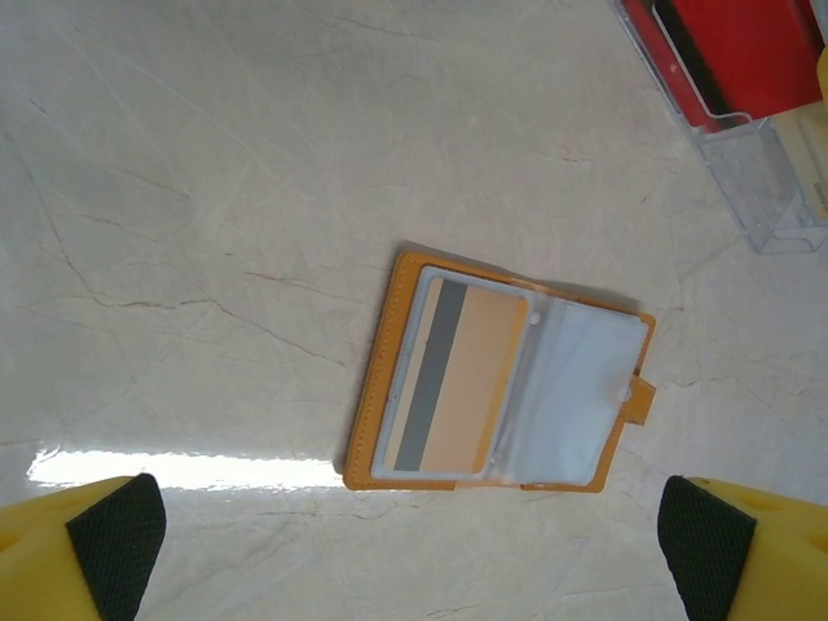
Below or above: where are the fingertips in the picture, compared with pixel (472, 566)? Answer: above
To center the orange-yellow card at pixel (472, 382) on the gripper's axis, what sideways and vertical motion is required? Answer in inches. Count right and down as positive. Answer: [+1.2, +2.2]
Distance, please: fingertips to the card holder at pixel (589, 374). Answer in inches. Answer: 7.3
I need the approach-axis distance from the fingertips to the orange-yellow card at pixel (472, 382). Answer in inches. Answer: 4.9
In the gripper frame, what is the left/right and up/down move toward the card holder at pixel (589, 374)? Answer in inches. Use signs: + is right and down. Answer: [+3.6, +2.6]
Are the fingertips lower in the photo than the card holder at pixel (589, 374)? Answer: yes
